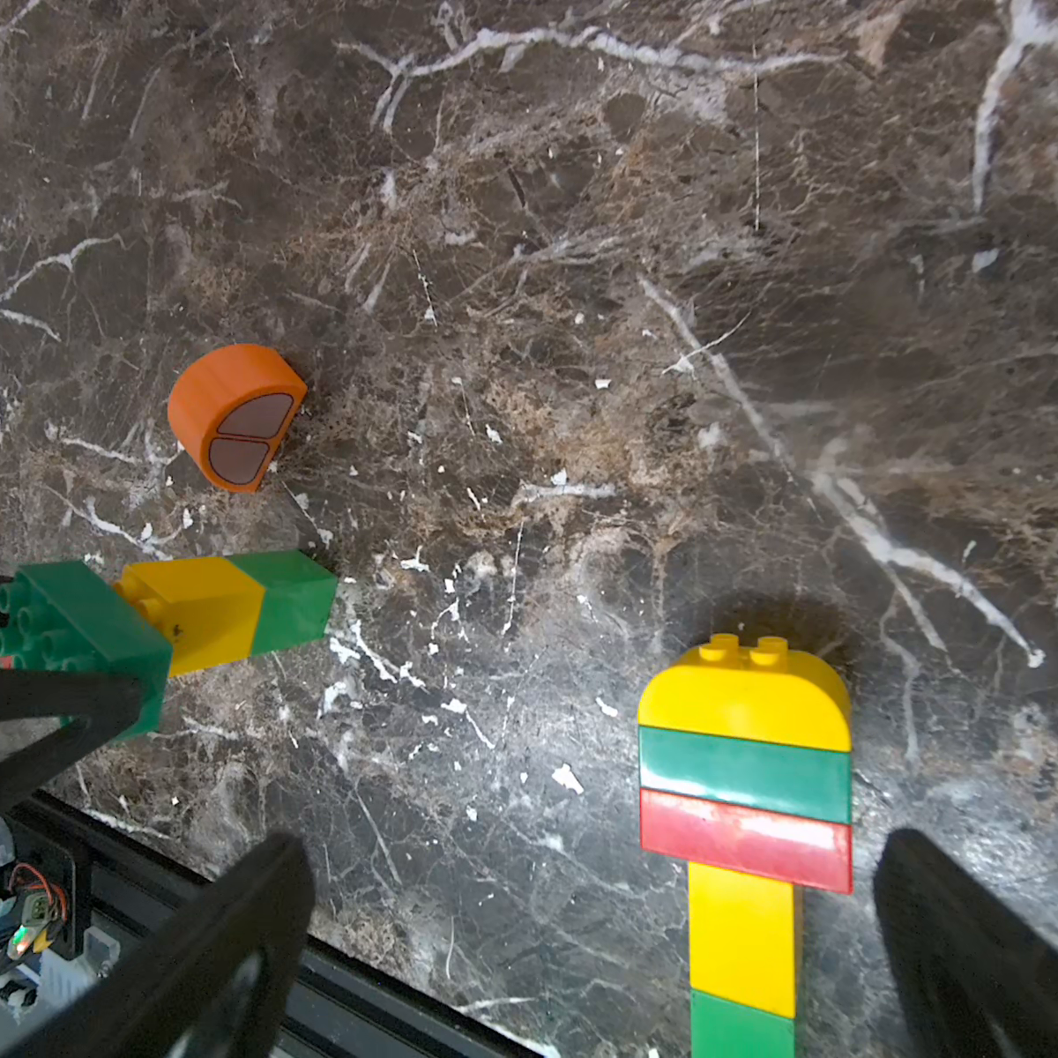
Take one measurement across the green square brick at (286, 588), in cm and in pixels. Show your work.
True size ~ 4.2 cm
Endpoints: (278, 552), (300, 644)
Size in pixels = sqrt((300 - 278)**2 + (644 - 552)**2) = 95 px
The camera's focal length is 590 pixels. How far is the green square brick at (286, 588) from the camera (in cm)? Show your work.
Depth = focal length * true size / size in pixels = 590 * 4.2 / 95 = 26.1 cm
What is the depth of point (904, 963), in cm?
8.8
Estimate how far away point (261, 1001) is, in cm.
8.4
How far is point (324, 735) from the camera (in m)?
0.296
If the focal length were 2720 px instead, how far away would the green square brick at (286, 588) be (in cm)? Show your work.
Depth = focal length * true size / size in pixels = 2720 * 4.2 / 95 = 120.3 cm
